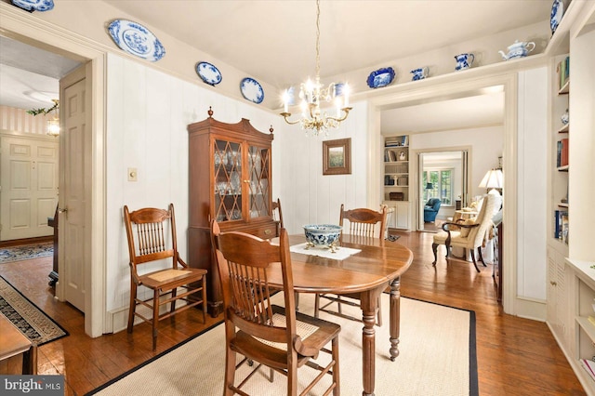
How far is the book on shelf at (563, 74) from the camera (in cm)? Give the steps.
Edge pixels: (565, 57), (565, 93)
Actual size ≈ 28.0 cm
Size in pixels = 93 - 57 = 36 px
Focal length ≈ 280 px
Depth = focal length · actual size / size in pixels = 280 · 28.0 / 36 = 217.8 cm
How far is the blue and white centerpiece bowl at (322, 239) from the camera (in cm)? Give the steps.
Edge pixels: (303, 231), (341, 231)
Actual size ≈ 24.9 cm
Size in pixels = 341 - 303 = 38 px
Depth = focal length · actual size / size in pixels = 280 · 24.9 / 38 = 183.5 cm
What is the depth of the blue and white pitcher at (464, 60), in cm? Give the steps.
Edge pixels: (454, 58), (474, 58)
Actual size ≈ 20.6 cm
Size in pixels = 474 - 454 = 20 px
Depth = focal length · actual size / size in pixels = 280 · 20.6 / 20 = 288.4 cm
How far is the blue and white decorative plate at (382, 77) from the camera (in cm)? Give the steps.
Edge pixels: (366, 82), (395, 73)
Actual size ≈ 35.6 cm
Size in pixels = √((395 - 366)² + (82 - 73)²) = 30 px
Depth = focal length · actual size / size in pixels = 280 · 35.6 / 30 = 332.3 cm
